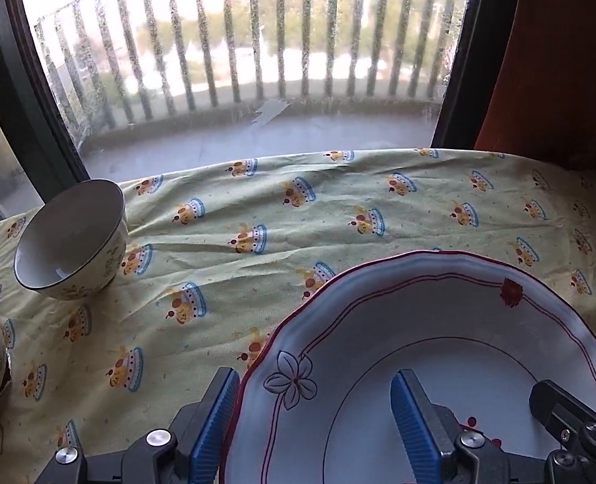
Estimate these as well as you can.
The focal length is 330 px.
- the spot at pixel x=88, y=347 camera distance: 10 inches.
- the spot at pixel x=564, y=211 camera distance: 14 inches.
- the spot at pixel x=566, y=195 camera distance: 15 inches.
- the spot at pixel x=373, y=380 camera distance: 5 inches.
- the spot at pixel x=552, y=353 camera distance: 5 inches.
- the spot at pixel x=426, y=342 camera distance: 5 inches.
